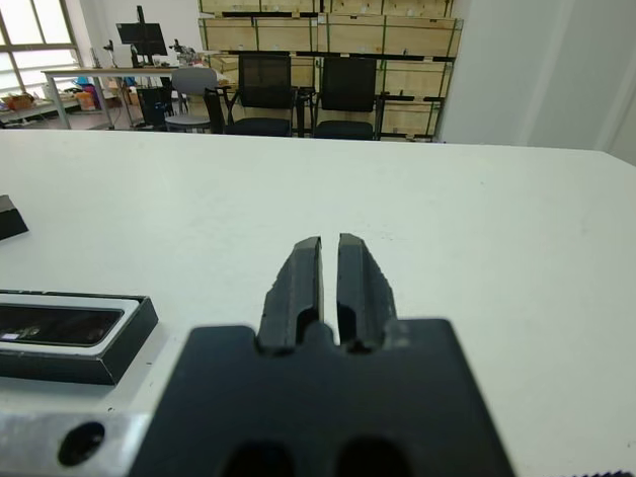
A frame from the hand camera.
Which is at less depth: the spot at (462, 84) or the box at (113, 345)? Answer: The box at (113, 345) is closer to the camera.
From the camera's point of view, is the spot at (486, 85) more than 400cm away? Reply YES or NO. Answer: NO
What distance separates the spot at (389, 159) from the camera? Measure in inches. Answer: About 20.1in.
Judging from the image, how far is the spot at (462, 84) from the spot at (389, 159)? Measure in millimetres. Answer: 2089mm or so.
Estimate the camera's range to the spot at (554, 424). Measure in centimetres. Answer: Depth: 14.0cm.
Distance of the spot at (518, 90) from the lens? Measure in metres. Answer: It's about 1.898m away.
